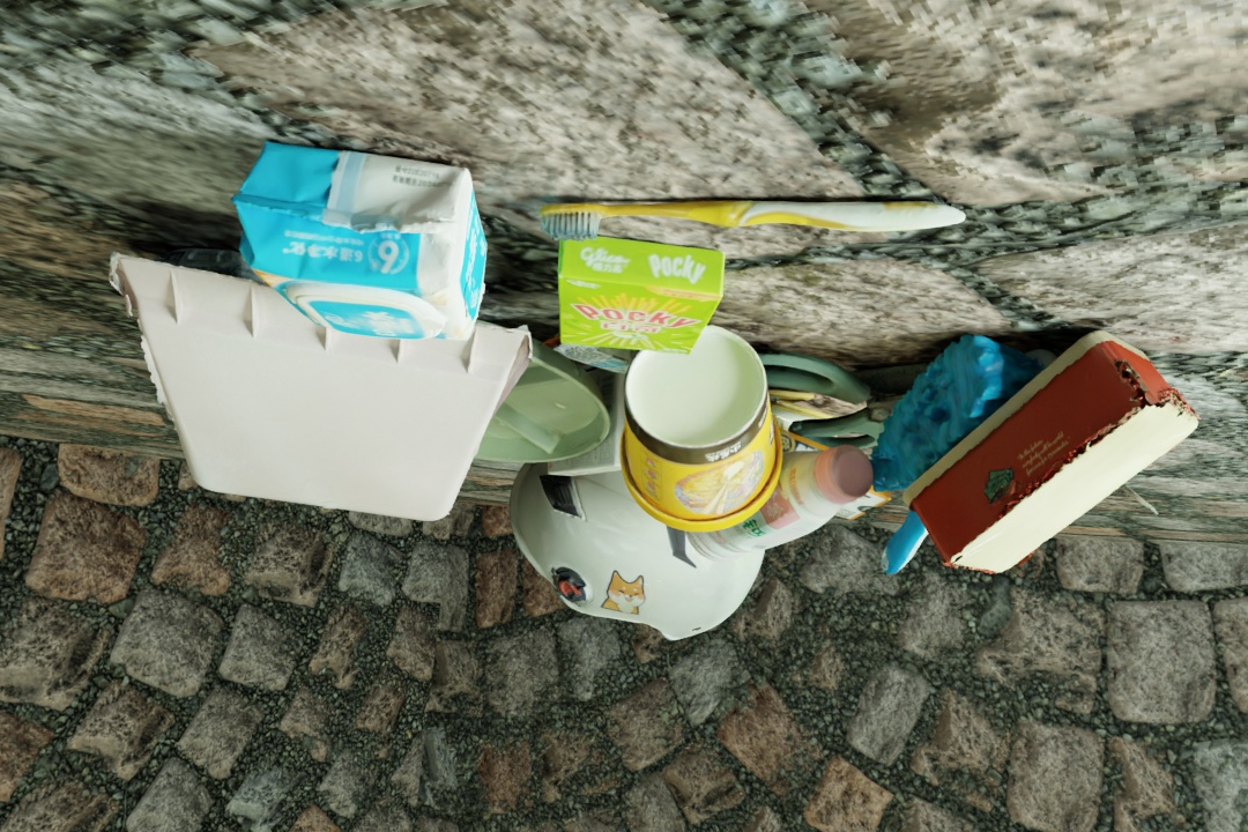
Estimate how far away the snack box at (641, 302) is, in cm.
60.8
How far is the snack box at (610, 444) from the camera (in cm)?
91.2
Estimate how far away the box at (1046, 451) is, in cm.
66.6
